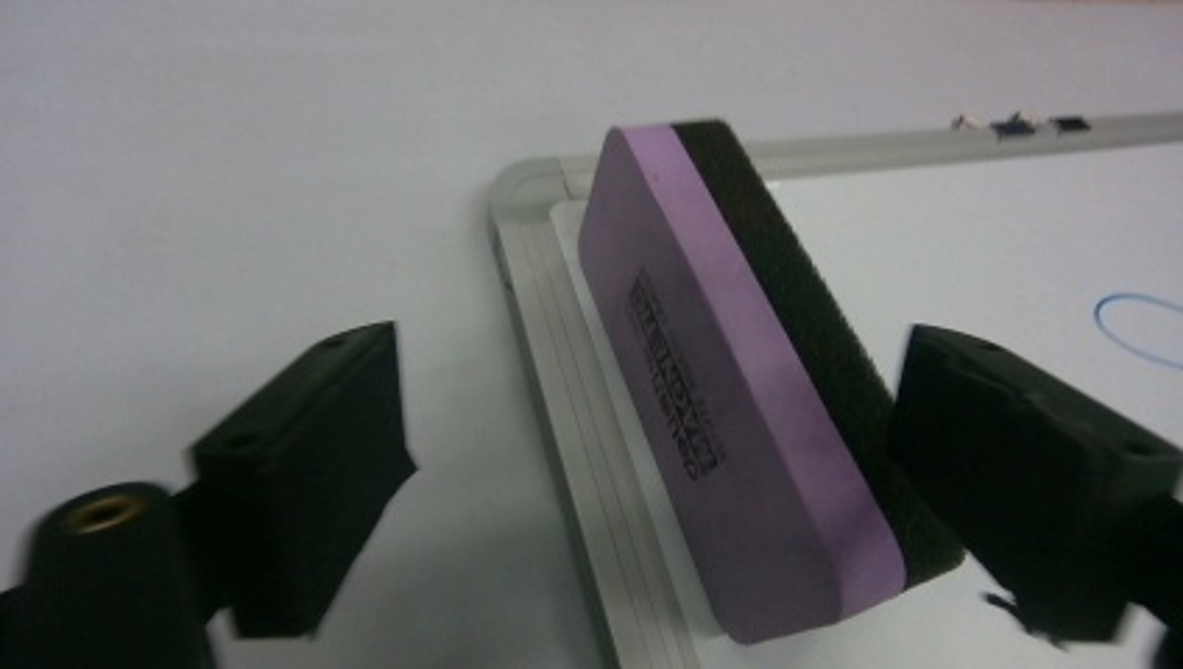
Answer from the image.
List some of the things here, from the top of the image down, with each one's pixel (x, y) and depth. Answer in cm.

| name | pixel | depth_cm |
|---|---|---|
| small whiteboard | [1070, 263] | 21.6 |
| purple whiteboard eraser | [782, 528] | 10.5 |

